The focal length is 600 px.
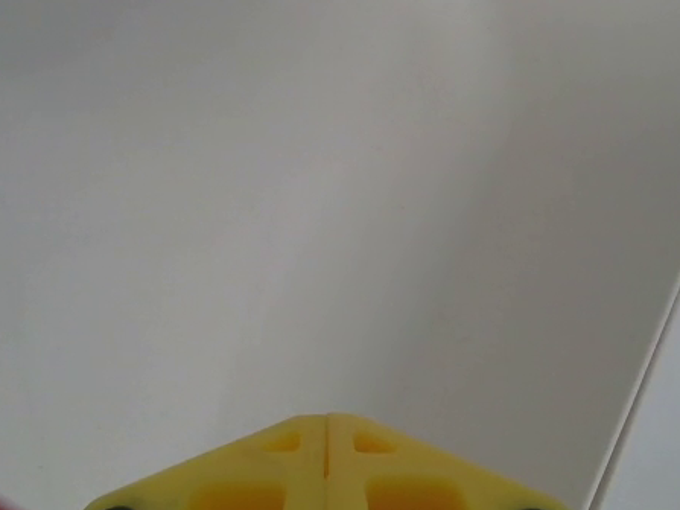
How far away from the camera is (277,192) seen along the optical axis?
16.2 centimetres

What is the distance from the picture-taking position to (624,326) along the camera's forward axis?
5.70 inches

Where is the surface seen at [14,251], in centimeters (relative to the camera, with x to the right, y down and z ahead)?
(-7.3, -0.1, 13.1)

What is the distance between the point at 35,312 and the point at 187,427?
0.050 meters

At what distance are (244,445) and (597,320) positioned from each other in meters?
0.104

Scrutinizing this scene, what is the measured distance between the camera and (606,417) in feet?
0.461

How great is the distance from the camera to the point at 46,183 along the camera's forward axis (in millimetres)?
132

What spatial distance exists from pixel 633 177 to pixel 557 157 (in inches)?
0.96

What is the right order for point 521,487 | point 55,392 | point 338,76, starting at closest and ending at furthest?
point 521,487, point 55,392, point 338,76

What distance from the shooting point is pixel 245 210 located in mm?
158

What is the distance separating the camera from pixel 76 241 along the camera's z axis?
0.137 metres

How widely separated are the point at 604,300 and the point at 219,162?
10.3cm

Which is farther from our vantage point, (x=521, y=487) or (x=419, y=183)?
(x=419, y=183)

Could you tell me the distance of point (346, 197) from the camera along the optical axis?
0.570 feet

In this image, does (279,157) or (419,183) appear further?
(419,183)

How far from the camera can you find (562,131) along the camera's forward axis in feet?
0.578

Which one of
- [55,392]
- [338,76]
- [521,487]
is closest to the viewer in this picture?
[521,487]

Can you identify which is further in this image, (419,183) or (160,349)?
(419,183)

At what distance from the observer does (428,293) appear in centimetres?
18.6

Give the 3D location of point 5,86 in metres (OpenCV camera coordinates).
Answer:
(-0.072, -0.036, 0.124)

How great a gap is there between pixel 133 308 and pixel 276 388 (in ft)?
0.159

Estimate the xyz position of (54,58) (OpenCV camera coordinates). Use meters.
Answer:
(-0.064, -0.044, 0.128)

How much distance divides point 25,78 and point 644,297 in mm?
150
